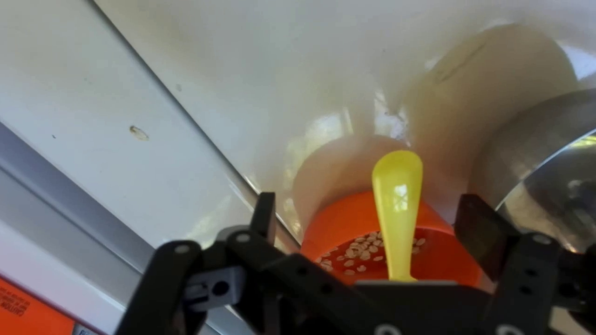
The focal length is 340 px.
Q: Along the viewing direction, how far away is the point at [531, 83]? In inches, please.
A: 7.5 inches
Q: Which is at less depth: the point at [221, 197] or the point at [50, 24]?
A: the point at [50, 24]
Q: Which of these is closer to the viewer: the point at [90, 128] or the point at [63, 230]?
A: the point at [90, 128]
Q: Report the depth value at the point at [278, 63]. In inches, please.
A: 6.9 inches
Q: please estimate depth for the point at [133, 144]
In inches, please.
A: 7.8 inches
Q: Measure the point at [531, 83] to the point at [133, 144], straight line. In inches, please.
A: 9.0 inches
